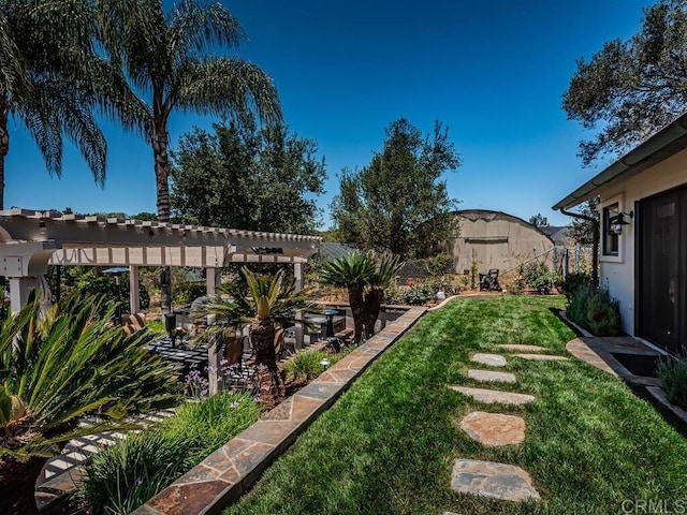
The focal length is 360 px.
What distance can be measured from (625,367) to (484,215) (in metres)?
15.6

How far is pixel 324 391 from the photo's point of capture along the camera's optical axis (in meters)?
4.00

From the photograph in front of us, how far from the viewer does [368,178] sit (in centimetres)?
1596

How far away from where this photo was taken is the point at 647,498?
219cm

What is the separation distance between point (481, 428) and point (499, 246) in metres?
17.8

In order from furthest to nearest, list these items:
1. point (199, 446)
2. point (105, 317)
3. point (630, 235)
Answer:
point (630, 235) > point (199, 446) > point (105, 317)

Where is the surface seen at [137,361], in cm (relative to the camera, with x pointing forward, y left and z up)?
(260, 147, -74)

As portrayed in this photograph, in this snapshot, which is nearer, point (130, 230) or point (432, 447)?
point (432, 447)

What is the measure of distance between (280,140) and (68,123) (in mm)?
6960

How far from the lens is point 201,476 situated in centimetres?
247

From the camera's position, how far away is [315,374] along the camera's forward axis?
18.8 feet

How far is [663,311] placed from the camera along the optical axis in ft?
17.0

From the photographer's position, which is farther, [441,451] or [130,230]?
[130,230]

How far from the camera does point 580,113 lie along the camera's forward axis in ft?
40.8

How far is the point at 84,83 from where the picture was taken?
964 centimetres

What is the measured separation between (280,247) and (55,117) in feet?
25.2

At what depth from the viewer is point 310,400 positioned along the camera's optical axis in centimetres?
374

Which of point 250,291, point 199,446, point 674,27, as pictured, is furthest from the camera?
point 674,27

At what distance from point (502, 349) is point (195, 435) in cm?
443

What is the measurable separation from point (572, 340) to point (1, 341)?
276 inches

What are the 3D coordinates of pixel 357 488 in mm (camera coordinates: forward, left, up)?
(2377, -94, -1507)

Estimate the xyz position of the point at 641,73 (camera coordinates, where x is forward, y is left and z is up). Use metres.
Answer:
(11.09, -9.05, 5.59)

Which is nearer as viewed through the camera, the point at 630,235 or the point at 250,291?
the point at 250,291
